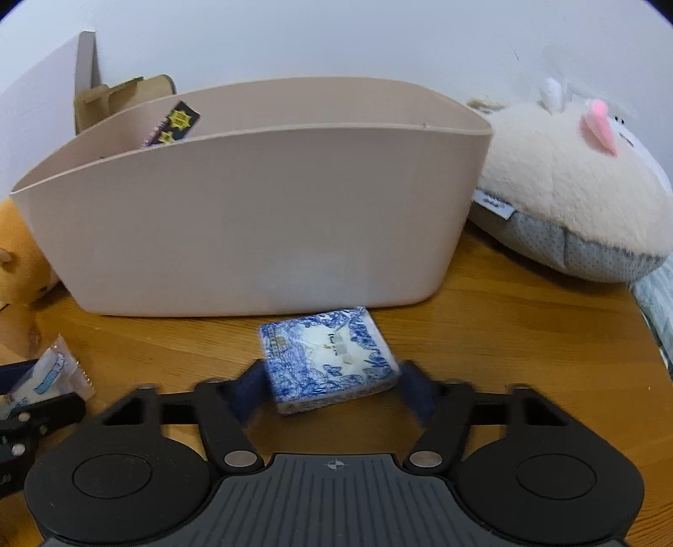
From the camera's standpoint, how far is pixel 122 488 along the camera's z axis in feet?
0.13

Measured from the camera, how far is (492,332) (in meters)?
0.19

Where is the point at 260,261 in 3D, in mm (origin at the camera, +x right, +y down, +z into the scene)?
(-37, -16, 150)

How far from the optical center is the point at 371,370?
13.8 cm

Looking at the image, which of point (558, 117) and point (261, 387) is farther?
point (558, 117)

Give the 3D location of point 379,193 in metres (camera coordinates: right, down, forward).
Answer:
(0.018, -0.042, 0.126)

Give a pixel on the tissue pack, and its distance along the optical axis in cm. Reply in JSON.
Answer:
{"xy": [326, 359], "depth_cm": 13.8}

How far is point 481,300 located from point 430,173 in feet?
0.39

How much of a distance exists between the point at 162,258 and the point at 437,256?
14.5cm

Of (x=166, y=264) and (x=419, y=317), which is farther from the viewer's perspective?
(x=419, y=317)

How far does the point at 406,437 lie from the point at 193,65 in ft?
1.78

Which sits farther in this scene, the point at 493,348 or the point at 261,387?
the point at 493,348

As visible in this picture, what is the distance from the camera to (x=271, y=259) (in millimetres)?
149

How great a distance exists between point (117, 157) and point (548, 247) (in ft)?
0.85

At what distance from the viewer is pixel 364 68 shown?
34.7cm

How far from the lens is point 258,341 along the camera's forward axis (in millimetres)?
181

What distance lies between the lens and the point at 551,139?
0.16m

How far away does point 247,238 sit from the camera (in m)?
0.14
